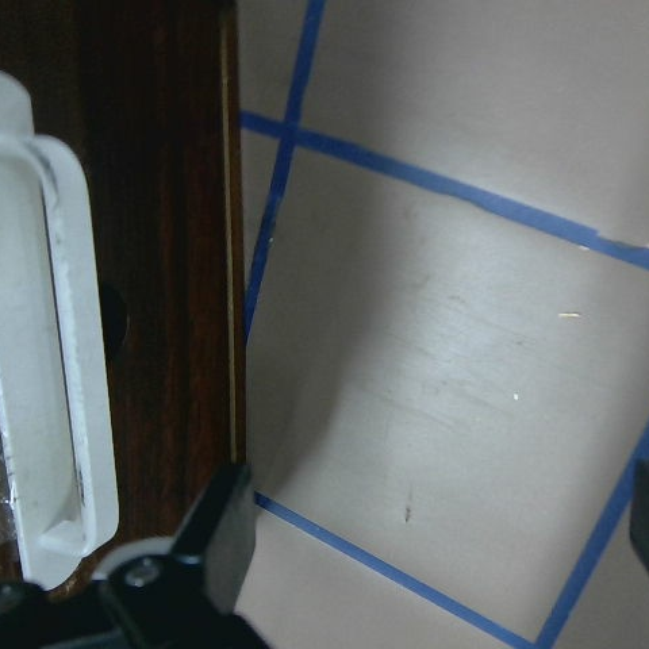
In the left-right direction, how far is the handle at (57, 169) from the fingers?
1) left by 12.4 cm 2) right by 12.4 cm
1)
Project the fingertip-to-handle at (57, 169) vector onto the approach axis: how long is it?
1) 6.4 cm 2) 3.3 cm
1)
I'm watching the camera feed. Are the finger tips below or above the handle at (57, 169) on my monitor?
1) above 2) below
2)
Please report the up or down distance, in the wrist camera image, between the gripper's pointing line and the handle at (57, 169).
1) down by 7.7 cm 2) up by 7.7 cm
2)
